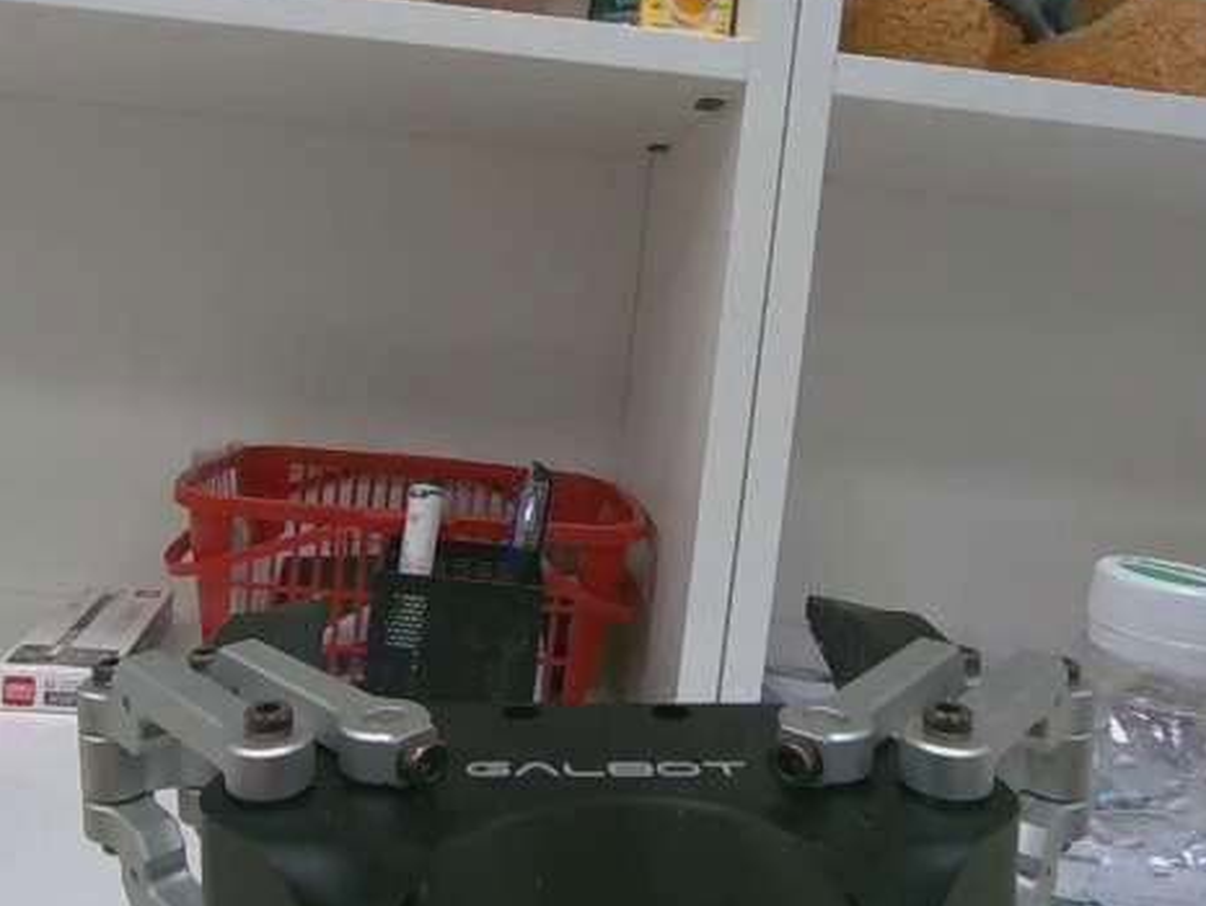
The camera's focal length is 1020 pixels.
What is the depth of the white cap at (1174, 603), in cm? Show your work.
Actual span ≈ 2.5 cm
Edge pixels: (1161, 670), (1182, 566)
Span in the image = sqrt((1182 - 1161)^2 + (670 - 566)^2) = 106 px
Distance = focal length * actual span / span in the image = 1020 * 2.5 / 106 = 24.1 cm
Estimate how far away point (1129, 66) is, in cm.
48.7
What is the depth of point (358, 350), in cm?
67.2
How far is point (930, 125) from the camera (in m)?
0.480
